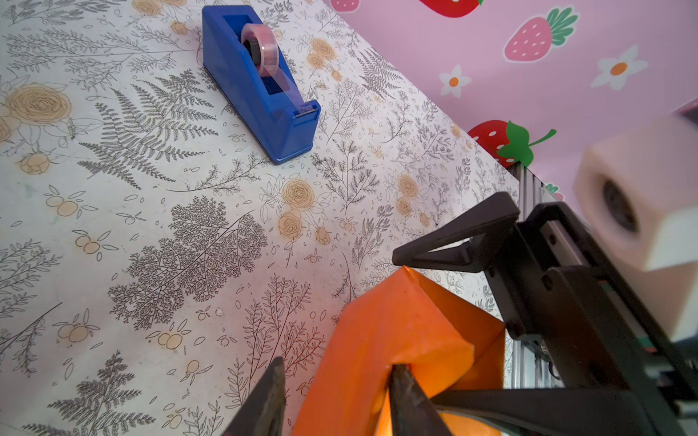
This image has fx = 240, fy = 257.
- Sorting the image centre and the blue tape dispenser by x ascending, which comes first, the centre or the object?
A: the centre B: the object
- B
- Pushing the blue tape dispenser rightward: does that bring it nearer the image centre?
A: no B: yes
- B
